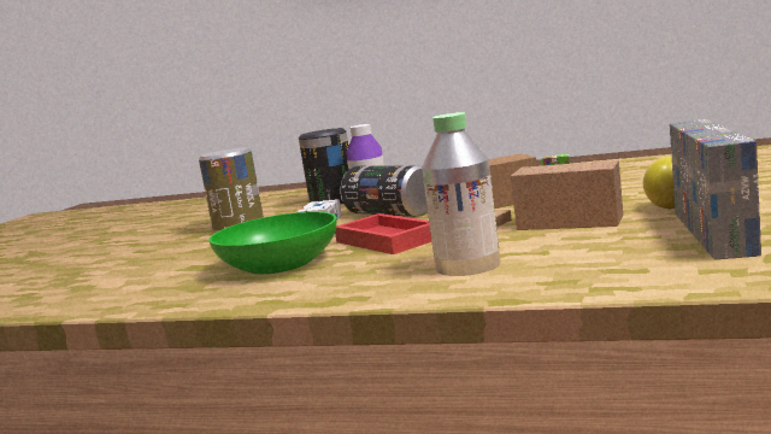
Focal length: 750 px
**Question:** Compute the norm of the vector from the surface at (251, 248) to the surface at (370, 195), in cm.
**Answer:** 25.7 centimetres

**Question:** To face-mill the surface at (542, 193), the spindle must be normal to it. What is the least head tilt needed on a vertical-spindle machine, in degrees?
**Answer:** 90 degrees

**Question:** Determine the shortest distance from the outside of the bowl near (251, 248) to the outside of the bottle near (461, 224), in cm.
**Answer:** 12.5 centimetres

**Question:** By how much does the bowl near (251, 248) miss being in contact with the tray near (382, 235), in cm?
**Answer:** 2.1 centimetres

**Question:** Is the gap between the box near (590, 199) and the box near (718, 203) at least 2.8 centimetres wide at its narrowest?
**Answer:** Yes

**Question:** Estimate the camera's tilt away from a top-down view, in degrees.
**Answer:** 78 degrees

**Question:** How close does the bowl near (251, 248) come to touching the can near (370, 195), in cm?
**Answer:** 11.7 centimetres

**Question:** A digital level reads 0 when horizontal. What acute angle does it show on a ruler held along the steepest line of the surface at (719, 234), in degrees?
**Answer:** 89 degrees

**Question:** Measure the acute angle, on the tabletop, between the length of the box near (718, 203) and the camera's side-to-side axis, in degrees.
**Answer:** 80 degrees

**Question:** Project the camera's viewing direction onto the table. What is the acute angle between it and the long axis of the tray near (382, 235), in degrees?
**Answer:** 34 degrees

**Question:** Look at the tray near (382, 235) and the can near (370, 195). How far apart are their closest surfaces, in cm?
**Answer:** 3.5 centimetres

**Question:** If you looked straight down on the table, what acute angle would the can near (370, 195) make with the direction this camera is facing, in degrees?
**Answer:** 44 degrees

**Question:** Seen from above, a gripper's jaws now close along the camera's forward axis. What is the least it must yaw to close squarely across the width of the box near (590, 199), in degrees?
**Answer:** 24 degrees

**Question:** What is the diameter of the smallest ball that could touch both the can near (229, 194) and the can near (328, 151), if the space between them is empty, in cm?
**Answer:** 8.9 centimetres

